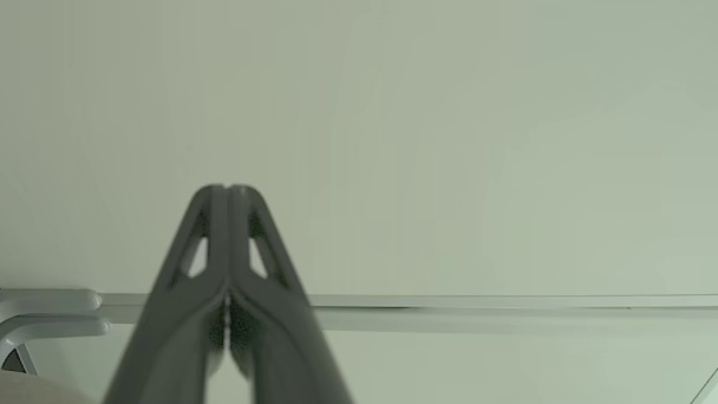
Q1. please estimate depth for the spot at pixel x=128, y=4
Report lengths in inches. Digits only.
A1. 24.4

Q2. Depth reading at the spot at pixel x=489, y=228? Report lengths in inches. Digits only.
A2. 34.6

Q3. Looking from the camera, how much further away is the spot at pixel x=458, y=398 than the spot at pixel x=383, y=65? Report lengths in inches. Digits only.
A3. 14.0

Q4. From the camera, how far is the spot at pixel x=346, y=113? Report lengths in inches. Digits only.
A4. 29.5

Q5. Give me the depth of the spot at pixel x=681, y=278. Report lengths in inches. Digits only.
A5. 37.8

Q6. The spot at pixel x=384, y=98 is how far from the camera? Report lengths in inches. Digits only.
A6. 29.3

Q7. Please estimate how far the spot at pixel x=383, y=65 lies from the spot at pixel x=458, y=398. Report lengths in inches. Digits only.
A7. 25.0

